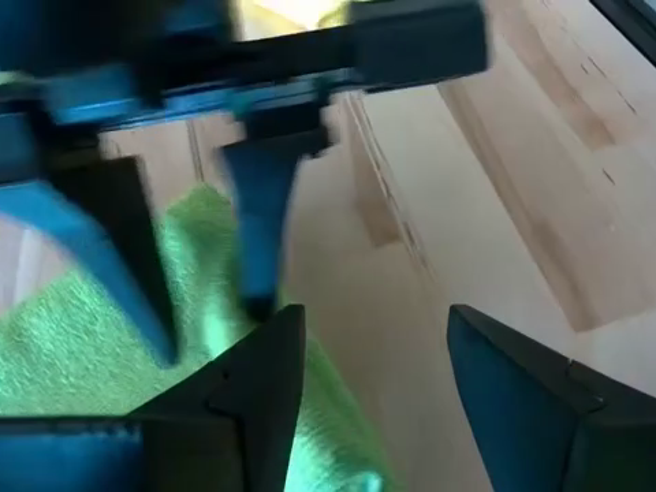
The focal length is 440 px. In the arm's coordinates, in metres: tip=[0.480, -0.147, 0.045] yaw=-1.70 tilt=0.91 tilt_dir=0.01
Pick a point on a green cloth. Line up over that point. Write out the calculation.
Green cloth: pixel (56, 361)
Spot straight below the gripper: (399, 383)
Offset right in the picture ≈ -0.140 m
Offset up in the picture ≈ 0.014 m
Picture right, in the arm's axes = (cos(yaw), sin(yaw)) = (cos(-1.70), sin(-1.70)) = (-0.129, -0.992)
Picture up, in the arm's axes = (-sin(yaw), cos(yaw)) = (0.992, -0.129)
Move = offset right · picture right + offset up · picture up = -0.140 · (-0.129, -0.992) + 0.014 · (0.992, -0.129) = (0.032, 0.137) m
Goal = tip + move = (0.480, -0.147) + (0.032, 0.137) = (0.512, -0.010) m
Distance to move = √(0.032² + 0.137²) = 0.141 m
Lined up before the move (within 0.02 m)? 0.141 ≥ 0.02, so no
